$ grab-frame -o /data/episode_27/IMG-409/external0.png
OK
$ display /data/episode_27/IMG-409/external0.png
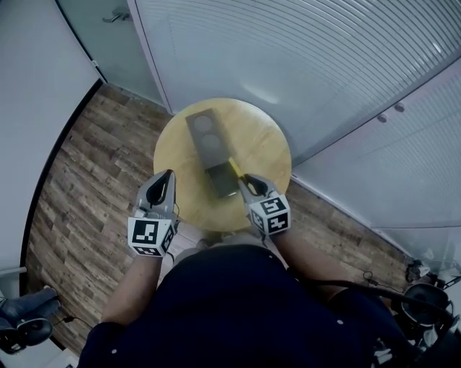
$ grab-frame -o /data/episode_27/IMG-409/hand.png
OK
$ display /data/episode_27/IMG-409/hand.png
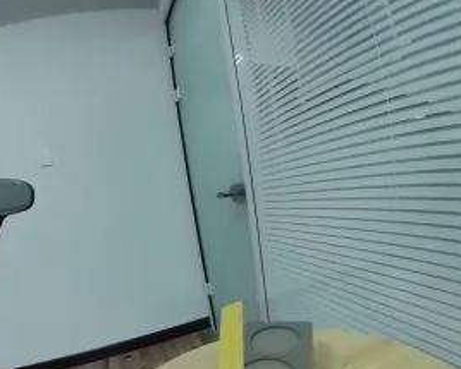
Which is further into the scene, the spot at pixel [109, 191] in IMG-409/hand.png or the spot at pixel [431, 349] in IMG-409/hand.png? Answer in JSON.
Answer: {"estimate": "spot at pixel [109, 191] in IMG-409/hand.png"}
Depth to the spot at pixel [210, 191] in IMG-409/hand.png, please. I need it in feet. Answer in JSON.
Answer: {"estimate_ft": 4.8}
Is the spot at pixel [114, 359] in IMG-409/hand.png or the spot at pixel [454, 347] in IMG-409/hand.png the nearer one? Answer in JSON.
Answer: {"estimate": "spot at pixel [454, 347] in IMG-409/hand.png"}
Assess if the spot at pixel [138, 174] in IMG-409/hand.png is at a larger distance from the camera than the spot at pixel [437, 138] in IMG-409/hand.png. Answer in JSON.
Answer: {"estimate": true}
